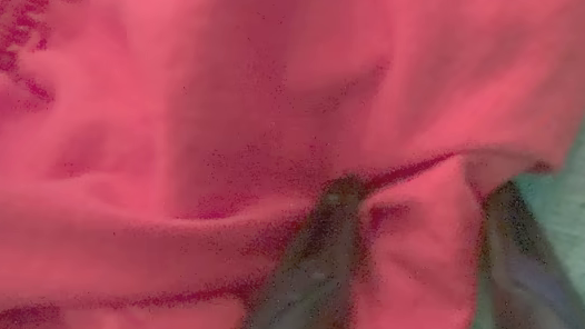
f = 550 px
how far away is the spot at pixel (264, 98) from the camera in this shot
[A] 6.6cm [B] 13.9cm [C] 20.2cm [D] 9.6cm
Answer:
D
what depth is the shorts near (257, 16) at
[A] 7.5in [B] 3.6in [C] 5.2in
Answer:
B
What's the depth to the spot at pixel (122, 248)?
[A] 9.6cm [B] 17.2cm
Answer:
A
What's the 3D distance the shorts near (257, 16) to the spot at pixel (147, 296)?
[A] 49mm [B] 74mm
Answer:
A
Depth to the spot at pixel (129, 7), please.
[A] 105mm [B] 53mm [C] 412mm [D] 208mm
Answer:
A
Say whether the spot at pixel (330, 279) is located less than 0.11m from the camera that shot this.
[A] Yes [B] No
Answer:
A
